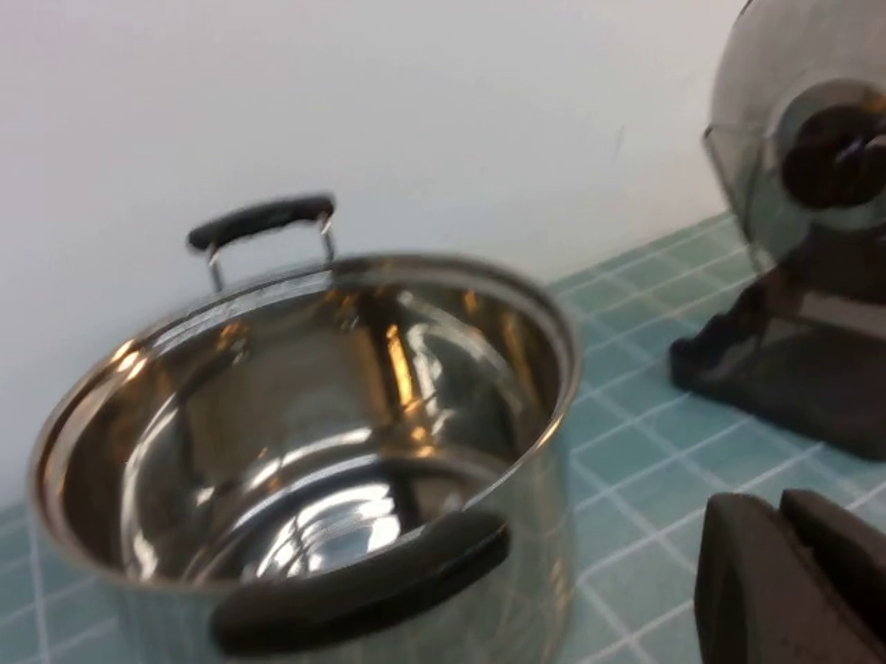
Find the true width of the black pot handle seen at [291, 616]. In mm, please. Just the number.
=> 20
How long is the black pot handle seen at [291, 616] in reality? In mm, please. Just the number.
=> 87
